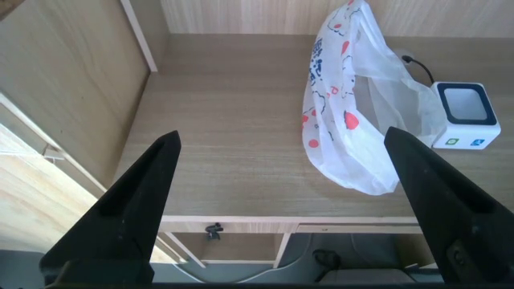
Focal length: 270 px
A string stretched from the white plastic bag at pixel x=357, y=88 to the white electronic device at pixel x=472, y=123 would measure 8.1 inches.
